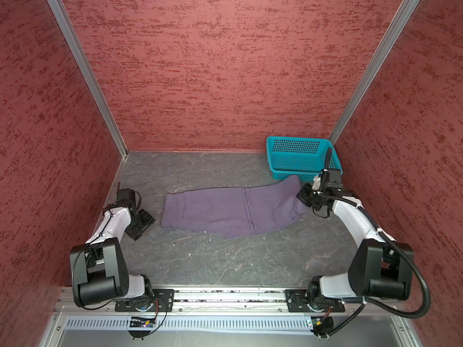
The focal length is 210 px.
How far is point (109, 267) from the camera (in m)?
0.44
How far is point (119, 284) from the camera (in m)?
0.43
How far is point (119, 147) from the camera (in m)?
1.22
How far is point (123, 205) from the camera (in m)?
0.64
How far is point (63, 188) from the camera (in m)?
0.78
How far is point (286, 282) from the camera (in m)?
0.80
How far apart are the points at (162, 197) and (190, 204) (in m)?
0.14
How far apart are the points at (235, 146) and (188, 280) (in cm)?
76.0
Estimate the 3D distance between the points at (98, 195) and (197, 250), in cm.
55.5
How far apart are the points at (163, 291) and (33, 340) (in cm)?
40.4
